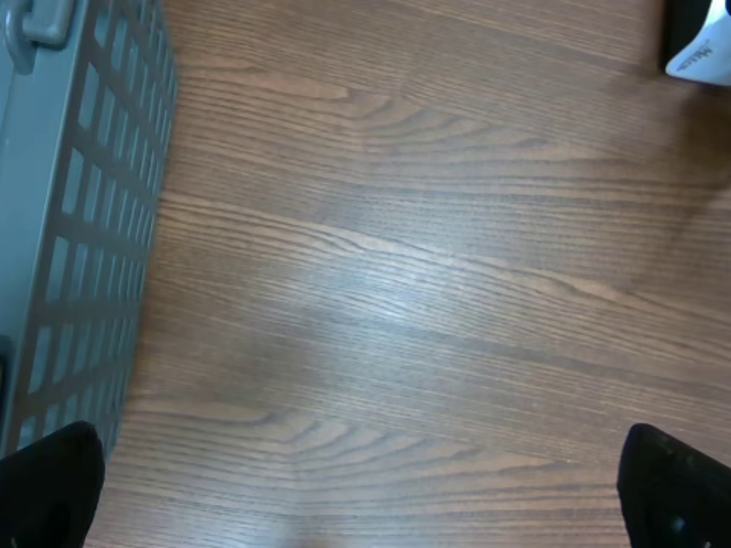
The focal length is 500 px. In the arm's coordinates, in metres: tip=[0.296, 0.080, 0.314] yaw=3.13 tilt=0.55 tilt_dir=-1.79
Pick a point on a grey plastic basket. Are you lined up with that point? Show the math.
Grey plastic basket: at (19, 114)
Spot straight below the gripper: (303, 345)
Gap right in the picture ~ -0.108 m
Gap up in the picture ~ 0.094 m
Picture right, in the arm's axes = (cos(yaw), sin(yaw)) = (cos(3.13), sin(3.13)) = (-1.000, 0.012)
Picture up, in the arm's axes = (-sin(yaw), cos(yaw)) = (-0.012, -1.000)
Move = gap right * picture right + gap up * picture up = -0.108 * (-1.000, 0.012) + 0.094 * (-0.012, -1.000) = (0.107, -0.095) m
Goal = tip + move = (0.296, 0.080) + (0.107, -0.095) = (0.403, -0.015) m
Distance to move = sqrt(0.107**2 + (-0.095)**2) = 0.143 m
Lined up (within 0.02 m)? 0.143 >= 0.02, so no
